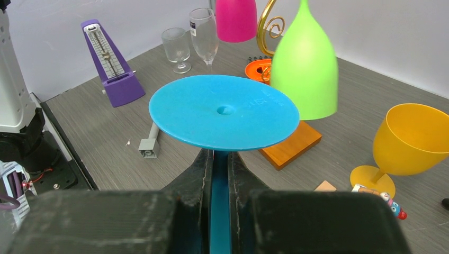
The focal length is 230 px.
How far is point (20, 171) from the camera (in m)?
0.50
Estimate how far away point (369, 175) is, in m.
0.43
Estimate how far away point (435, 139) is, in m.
0.31
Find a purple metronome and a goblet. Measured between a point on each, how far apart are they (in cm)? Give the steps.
Purple metronome: at (124, 89), depth ≈ 59.3 cm
Goblet: at (412, 150), depth ≈ 27.8 cm
Difference in the image plane ≈ 51.0 cm
Depth difference = 59.3 − 27.8 = 31.5 cm
Straight-line distance = √(difference in the image plane² + depth difference²) = √(51.0² + 31.5²) = 59.9 cm
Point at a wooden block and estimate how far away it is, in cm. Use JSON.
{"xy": [281, 153], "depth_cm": 45.4}
